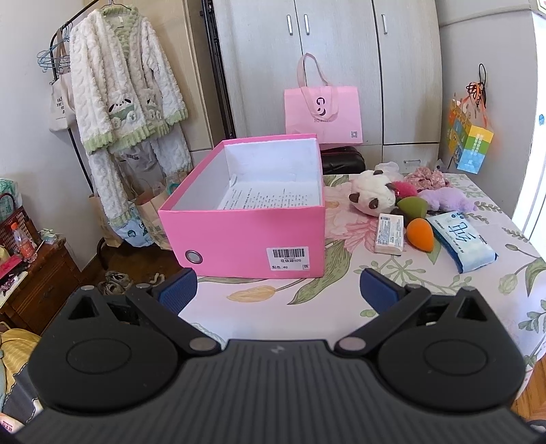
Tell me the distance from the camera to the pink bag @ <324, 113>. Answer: 97.5 centimetres
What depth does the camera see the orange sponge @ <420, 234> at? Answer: 32.5 centimetres
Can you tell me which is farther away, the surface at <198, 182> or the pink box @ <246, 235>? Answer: The surface at <198, 182>
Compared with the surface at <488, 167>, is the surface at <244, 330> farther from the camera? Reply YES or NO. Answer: NO
